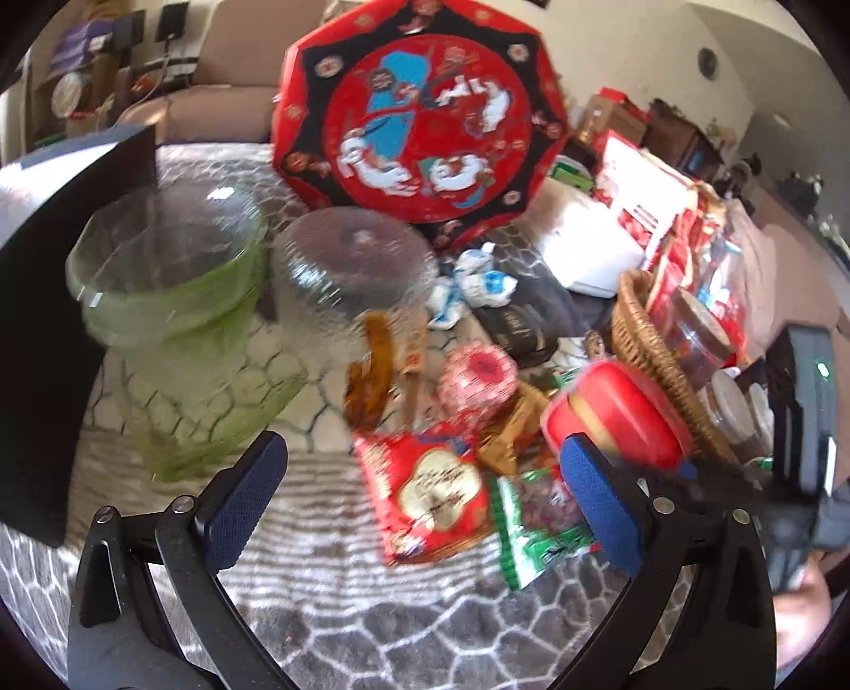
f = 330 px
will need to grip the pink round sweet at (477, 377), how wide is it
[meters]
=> about 0.053 meters
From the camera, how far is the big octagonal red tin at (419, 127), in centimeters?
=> about 23.3 centimeters
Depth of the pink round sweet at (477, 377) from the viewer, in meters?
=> about 0.193 meters
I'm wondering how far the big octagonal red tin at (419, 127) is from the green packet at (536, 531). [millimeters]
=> about 311 millimeters
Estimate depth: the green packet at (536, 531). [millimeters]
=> about 166 millimeters
